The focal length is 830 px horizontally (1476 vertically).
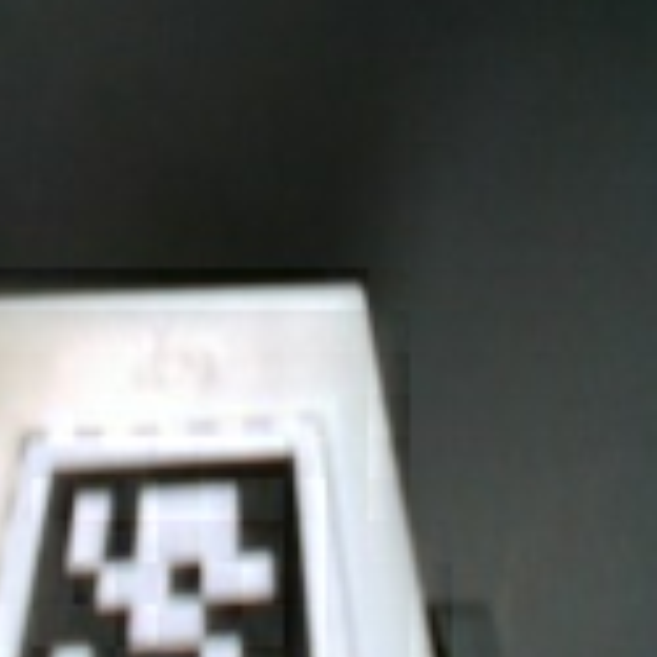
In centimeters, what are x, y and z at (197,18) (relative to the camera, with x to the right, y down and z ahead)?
(-1.6, -2.1, 10.0)

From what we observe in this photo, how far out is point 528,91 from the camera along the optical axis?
4.15 inches

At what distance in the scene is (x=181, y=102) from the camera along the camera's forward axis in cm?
10.2

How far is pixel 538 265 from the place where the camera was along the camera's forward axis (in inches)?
4.33

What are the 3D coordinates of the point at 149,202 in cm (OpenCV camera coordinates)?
(-2.3, -0.9, 10.4)

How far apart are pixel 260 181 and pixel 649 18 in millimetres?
49

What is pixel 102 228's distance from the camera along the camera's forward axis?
0.104 metres

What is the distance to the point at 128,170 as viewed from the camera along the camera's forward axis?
0.103 m

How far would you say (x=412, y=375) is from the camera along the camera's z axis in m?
0.111

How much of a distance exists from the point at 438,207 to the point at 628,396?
0.097ft

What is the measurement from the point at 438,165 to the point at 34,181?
0.051 meters

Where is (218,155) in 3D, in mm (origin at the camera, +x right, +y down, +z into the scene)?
(-14, -12, 103)

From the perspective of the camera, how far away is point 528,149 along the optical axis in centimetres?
10.7

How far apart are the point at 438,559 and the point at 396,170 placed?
31 millimetres

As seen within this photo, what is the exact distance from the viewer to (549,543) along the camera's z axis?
0.118 m

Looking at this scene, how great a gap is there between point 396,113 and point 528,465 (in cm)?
3.3

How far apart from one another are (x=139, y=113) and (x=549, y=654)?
0.070 meters

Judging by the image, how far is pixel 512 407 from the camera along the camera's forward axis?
114 mm
